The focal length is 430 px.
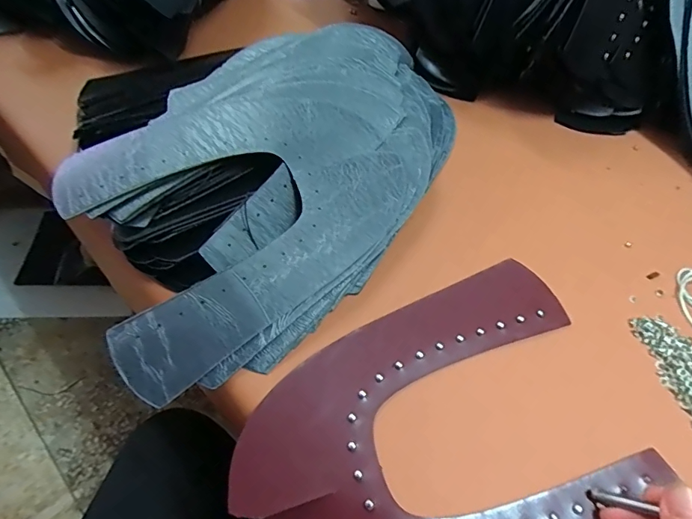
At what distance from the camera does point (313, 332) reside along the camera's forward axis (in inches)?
12.63

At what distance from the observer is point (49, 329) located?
1130 millimetres

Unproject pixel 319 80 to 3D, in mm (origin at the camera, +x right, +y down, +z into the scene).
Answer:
(-24, -163, 395)

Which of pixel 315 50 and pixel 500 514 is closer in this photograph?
pixel 500 514

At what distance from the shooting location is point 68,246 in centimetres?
108.2

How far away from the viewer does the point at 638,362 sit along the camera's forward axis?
1.033 ft

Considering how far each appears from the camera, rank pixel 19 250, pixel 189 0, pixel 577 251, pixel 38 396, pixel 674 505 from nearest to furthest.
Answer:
pixel 674 505 < pixel 577 251 < pixel 189 0 < pixel 38 396 < pixel 19 250

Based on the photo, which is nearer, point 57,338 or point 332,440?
point 332,440

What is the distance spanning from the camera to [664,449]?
28.2 centimetres

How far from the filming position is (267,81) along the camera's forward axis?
0.391 metres

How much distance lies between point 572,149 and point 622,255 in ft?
0.420

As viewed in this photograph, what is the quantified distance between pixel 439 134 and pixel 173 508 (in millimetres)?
517

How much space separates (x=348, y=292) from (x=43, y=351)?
42.04 inches

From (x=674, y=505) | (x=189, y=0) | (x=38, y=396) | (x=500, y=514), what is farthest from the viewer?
(x=38, y=396)

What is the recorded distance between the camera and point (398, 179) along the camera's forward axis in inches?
14.66

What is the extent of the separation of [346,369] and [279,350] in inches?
1.93

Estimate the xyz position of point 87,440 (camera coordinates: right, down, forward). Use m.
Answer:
(-0.571, 0.400, 0.959)

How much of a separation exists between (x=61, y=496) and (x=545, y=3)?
1169 millimetres

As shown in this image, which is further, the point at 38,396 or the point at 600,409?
the point at 38,396

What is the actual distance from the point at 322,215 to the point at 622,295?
0.815 feet

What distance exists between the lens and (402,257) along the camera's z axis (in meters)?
0.362

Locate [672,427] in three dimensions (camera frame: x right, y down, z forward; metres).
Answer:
(0.219, 0.112, 0.291)

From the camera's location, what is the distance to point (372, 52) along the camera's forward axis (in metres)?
0.424
